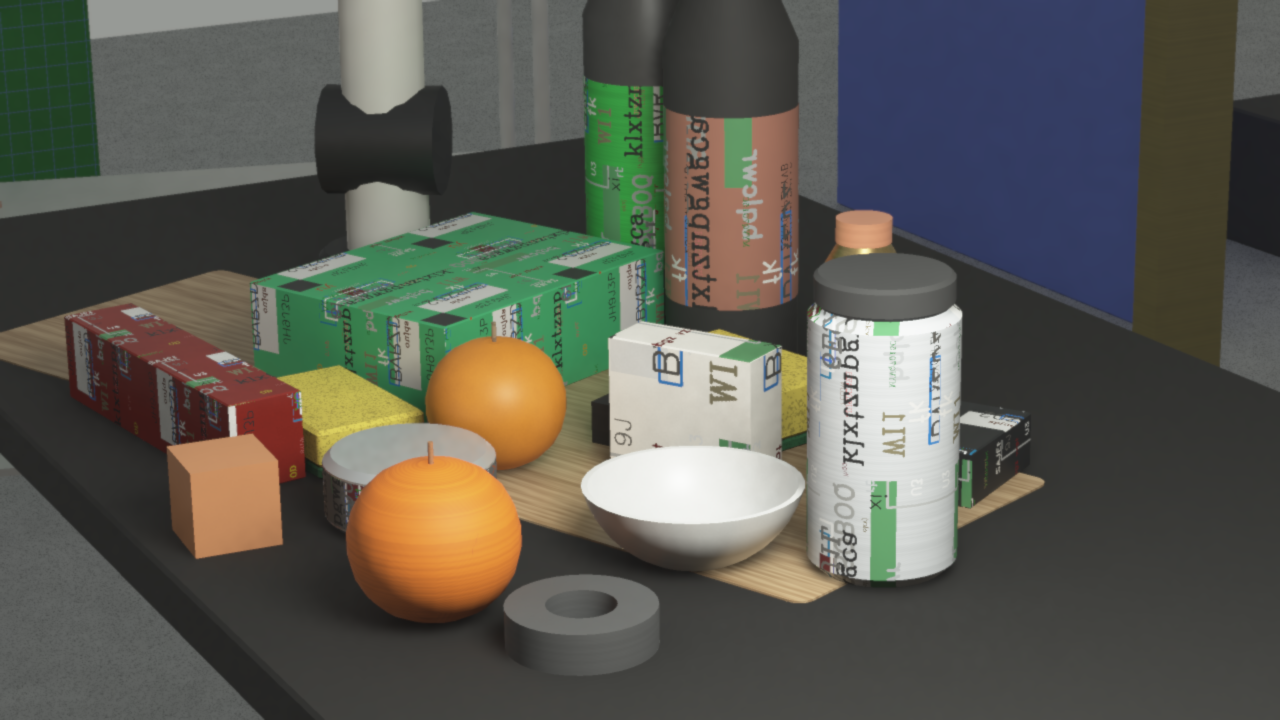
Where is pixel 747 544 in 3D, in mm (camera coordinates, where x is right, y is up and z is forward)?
(50, -85, 1315)

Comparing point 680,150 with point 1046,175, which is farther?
point 1046,175

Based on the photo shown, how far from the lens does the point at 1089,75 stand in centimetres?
399.3

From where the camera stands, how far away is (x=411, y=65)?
170.3 cm

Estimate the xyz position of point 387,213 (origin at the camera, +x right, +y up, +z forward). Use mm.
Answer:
(-152, 88, 1720)

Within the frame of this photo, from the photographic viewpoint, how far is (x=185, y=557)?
136.4 centimetres

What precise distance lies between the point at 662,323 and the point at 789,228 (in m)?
0.104

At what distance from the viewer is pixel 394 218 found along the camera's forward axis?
1.721 meters

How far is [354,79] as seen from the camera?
1701 mm

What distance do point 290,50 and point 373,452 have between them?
4588 mm

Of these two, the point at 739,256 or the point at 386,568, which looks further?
the point at 739,256

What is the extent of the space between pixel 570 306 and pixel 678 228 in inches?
2.98

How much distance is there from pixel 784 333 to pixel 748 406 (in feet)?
0.721

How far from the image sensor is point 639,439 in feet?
4.740

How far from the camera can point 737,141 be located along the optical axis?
5.150 ft

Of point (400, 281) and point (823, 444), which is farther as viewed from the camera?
point (400, 281)

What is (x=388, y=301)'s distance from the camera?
155.5 cm
